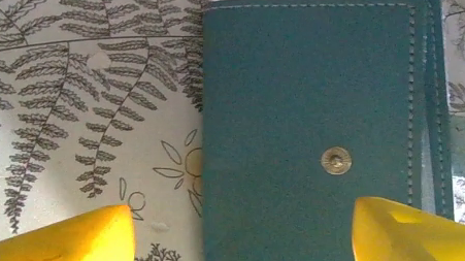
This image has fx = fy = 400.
Q: I'd like the distance from the camera to the round metal snap at (335, 160). [cm]
A: 12.3
Q: Relative to my gripper, is the round metal snap at (335, 160) on the left or the right?
A: right
